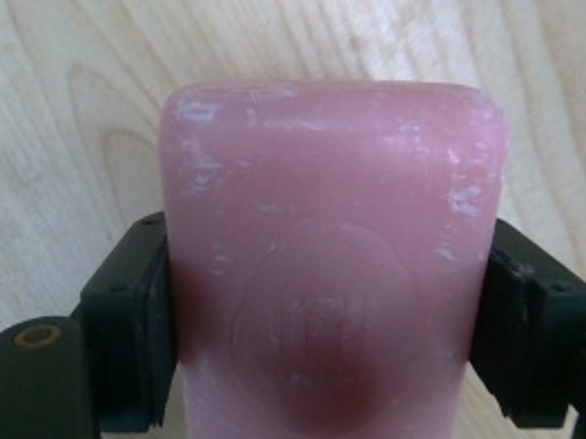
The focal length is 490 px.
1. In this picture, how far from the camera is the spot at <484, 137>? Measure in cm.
Around 6.6 centimetres
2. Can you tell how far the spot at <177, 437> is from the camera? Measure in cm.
Around 13.6 centimetres
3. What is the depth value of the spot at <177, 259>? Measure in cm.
Around 7.5 centimetres
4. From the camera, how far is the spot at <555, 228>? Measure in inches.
Around 4.9 inches
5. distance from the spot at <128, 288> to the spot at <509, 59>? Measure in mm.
Around 95 millimetres
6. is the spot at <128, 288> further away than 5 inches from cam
No
